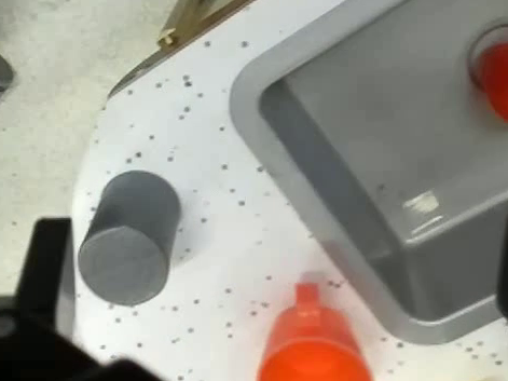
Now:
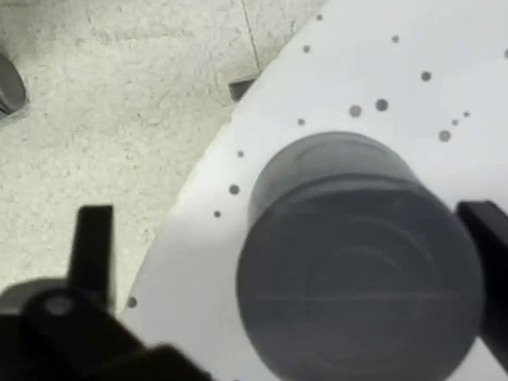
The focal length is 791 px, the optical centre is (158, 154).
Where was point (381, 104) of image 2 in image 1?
[138, 154]
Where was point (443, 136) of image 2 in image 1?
[170, 158]
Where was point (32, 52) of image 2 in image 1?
[3, 35]
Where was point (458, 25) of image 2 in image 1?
[155, 111]
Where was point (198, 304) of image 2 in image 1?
hidden
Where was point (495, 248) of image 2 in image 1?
on the gripper
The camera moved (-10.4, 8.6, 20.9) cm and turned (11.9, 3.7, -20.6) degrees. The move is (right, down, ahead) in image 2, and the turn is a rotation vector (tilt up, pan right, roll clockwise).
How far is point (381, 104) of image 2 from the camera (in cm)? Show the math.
Match in image 1: (138, 154)
Lens distortion: small
Corrected for the turn = (138, 154) rotated by (-11.9, -3.7, 20.6) degrees = (58, 301)
Disparity in x = 58 - 381 = -323 px
Pixels from centre = 58 - 158 = -100 px
Depth = (focal length * move right - pixels from centre * move ahead) / disparity = (791 * (-10.4) - (-100) * 20.9) / (-323) = (-8226.4 - (-2090)) / (-323) = -6136.4 / (-323) = 19.0 cm
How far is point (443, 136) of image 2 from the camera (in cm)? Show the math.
Match in image 1: (170, 158)
Lens distortion: small
Corrected for the turn = (170, 158) rotated by (-11.9, -3.7, 20.6) degrees = (87, 316)
Disparity in x = 87 - 443 = -356 px
Pixels from centre = 87 - 158 = -71 px
Depth = (focal length * move right - pixels from centre * move ahead) / disparity = (791 * (-10.4) - (-71) * 20.9) / (-356) = (-8226.4 - (-1483.9)) / (-356) = -6742.5 / (-356) = 18.9 cm
